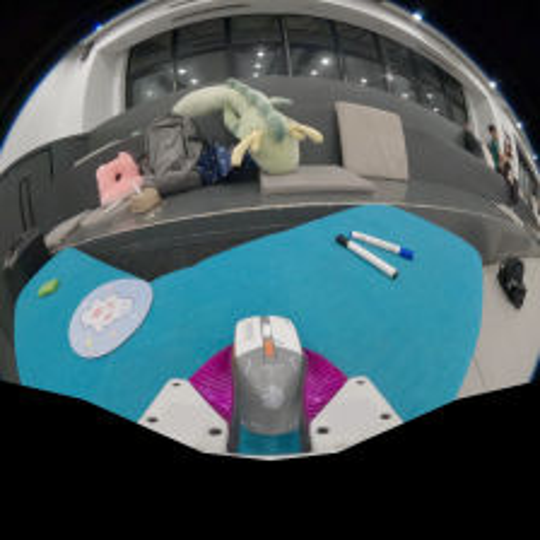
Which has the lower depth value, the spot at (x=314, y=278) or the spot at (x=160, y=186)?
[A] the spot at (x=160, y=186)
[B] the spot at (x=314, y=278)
B
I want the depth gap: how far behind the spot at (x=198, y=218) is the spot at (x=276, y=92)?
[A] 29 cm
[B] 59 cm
B
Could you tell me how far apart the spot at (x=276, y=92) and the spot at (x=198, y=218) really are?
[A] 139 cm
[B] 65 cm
A
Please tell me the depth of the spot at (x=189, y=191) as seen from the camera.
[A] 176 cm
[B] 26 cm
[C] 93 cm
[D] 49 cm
C
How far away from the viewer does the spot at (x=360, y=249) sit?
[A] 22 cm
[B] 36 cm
B
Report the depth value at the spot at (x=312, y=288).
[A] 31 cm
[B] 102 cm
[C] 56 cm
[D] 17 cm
A
